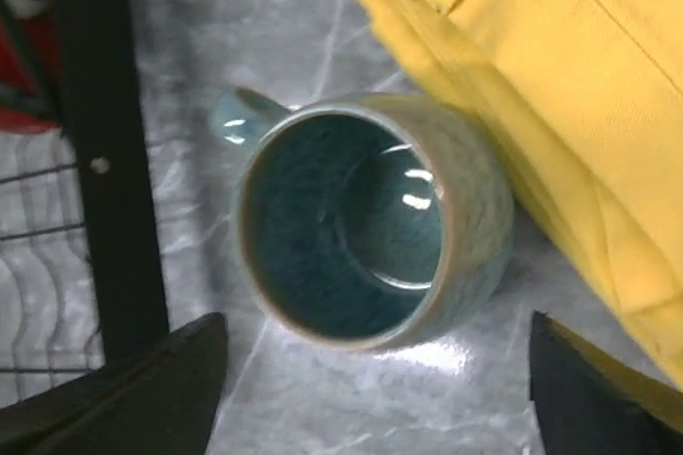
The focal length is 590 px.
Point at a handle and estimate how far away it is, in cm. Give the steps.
Position in the image: (245, 114)
Opposite edges: (233, 144), (260, 95)
Size in pixels = √((260 - 233)² + (144 - 95)²) = 56 px
True size ≈ 2.5 cm
Distance = focal length · true size / size in pixels = 590 · 2.5 / 56 = 26.3 cm
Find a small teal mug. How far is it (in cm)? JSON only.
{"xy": [373, 219], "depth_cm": 28.6}
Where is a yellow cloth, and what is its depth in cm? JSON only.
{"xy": [656, 54], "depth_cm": 21.5}
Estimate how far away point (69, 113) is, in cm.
28.7
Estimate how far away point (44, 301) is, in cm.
41.0
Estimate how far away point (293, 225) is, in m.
0.255
